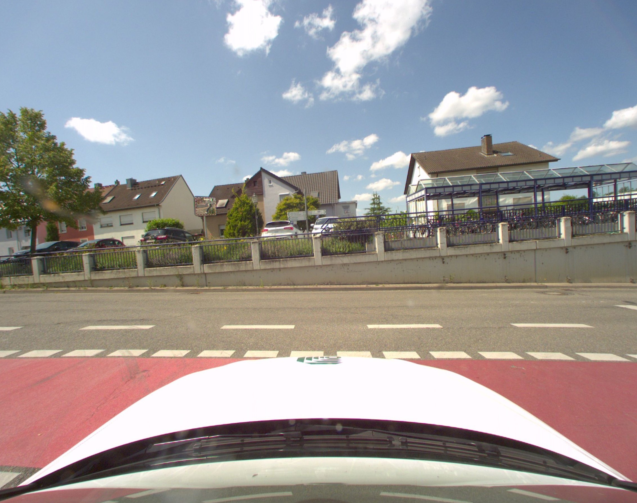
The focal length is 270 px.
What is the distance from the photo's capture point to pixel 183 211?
131 feet

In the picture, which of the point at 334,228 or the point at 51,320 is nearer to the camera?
the point at 51,320

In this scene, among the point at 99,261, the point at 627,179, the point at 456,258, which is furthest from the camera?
the point at 627,179

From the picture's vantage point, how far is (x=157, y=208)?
115 ft

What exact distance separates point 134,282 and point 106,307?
13.4ft

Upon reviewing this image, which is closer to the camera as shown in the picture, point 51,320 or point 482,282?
point 51,320

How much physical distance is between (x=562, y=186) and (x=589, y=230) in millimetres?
5286

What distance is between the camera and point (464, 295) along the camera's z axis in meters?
9.28

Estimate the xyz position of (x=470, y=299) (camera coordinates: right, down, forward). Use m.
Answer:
(4.77, 1.49, 8.56)

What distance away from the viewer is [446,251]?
11.2 meters

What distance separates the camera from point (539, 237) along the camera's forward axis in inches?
447

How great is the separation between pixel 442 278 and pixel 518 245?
131 inches

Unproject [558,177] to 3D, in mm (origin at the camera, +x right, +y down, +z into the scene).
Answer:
(11973, -3656, 13732)

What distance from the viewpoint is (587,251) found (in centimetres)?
1136

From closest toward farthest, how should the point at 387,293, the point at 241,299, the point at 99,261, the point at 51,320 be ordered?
the point at 51,320 < the point at 241,299 < the point at 387,293 < the point at 99,261

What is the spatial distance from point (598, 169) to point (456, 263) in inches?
426

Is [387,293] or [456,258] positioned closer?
[387,293]

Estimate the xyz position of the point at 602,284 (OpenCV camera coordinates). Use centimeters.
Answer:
(1141, 129, 1105)

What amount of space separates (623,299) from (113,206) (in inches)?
1896

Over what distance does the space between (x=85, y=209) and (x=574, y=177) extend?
25.9m

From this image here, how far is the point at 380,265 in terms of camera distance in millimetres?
11262

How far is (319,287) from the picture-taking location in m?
10.8

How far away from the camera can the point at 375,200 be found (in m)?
53.9
